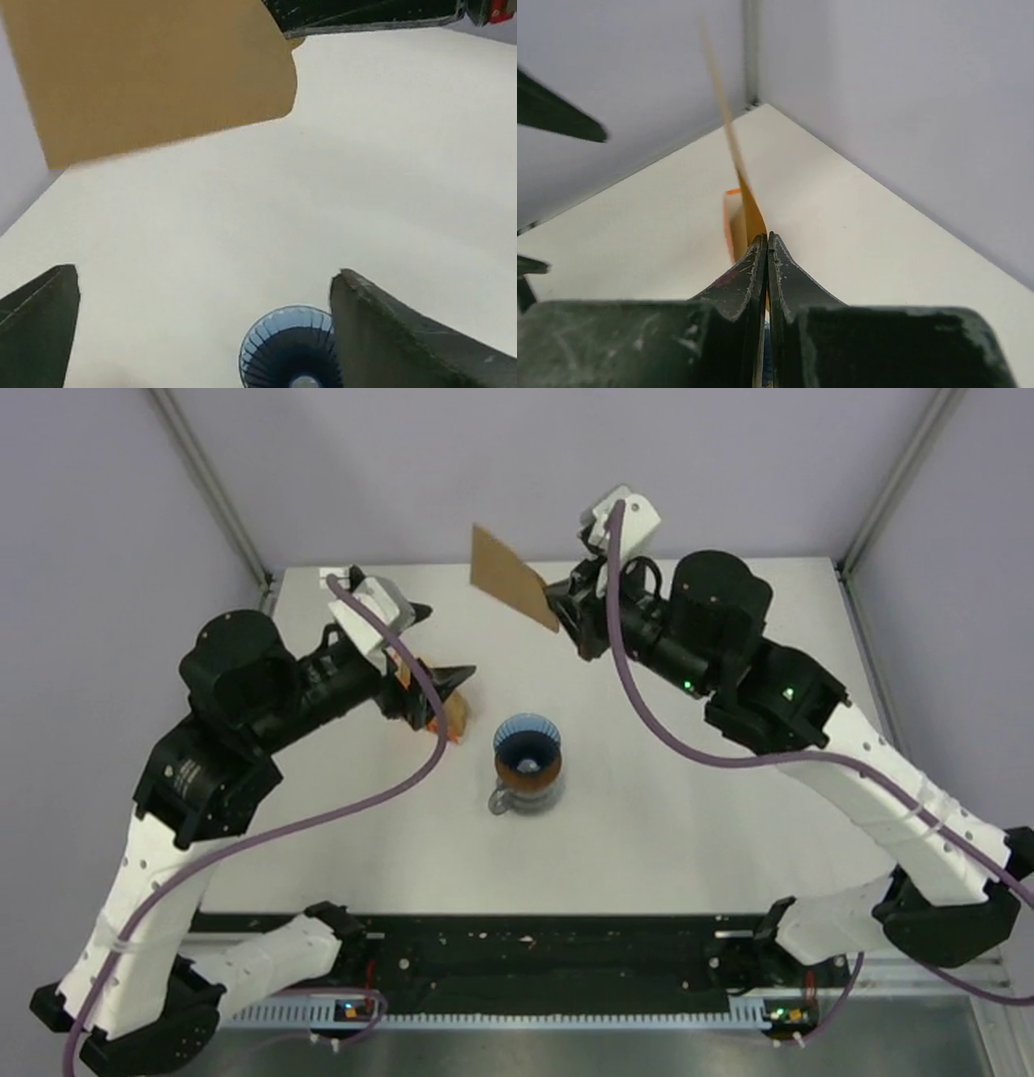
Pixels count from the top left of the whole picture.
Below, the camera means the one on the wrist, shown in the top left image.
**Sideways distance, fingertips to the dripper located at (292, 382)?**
Right 8.5 centimeters.

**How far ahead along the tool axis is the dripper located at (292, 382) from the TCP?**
11.7 centimeters.

